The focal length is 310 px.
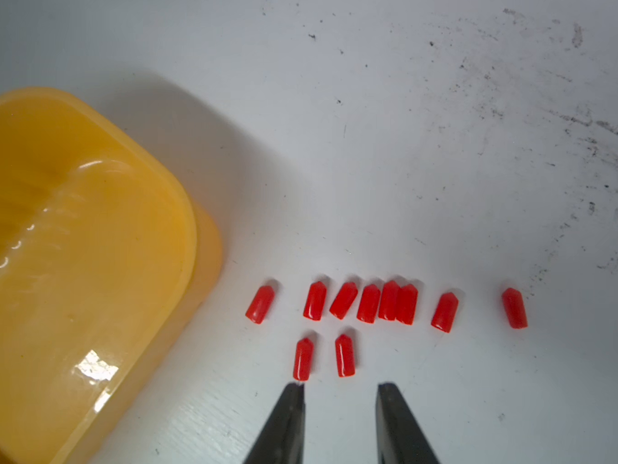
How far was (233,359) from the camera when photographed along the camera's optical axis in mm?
213

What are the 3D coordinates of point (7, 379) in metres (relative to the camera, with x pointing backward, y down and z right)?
(-0.225, 0.092, -0.202)

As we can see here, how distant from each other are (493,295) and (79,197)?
30.4 cm

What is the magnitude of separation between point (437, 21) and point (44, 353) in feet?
1.204

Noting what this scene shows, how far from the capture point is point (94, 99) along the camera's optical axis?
9.99 inches

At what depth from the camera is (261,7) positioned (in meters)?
0.252

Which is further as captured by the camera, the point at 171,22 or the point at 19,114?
the point at 171,22

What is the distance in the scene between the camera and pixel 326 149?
0.228 meters

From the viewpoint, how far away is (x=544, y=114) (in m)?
0.215

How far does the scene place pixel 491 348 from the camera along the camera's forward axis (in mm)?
196

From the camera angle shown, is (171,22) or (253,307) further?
(171,22)

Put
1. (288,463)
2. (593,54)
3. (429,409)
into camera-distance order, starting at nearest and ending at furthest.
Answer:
(288,463), (429,409), (593,54)

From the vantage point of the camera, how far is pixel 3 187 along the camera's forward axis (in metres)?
0.218

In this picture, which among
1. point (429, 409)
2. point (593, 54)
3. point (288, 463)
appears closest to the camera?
point (288, 463)

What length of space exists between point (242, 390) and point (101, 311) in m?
0.110

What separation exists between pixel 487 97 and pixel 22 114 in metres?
0.313

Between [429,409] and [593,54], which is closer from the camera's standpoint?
[429,409]

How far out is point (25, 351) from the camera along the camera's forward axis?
22.7cm

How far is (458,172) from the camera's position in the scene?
21.5cm

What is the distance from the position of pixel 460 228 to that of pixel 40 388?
303mm

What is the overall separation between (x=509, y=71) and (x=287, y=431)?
270 mm

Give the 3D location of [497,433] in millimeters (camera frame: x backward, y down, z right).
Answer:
(-189, 120, 121)

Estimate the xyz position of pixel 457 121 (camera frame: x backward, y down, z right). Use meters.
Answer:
(-0.221, -0.078, 0.112)
